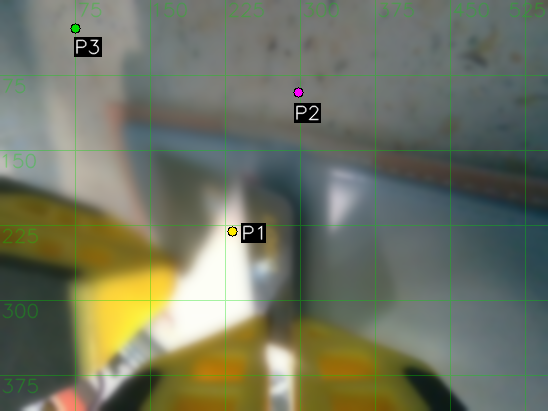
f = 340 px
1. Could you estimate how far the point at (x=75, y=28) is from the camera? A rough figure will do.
Close to 12 centimeters.
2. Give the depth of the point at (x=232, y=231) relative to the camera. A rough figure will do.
Somewhere near 10 centimeters.
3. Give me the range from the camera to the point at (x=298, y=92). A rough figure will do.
It's about 7 centimeters away.
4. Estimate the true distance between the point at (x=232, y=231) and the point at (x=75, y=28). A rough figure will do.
Roughly 10 centimeters in a straight line.
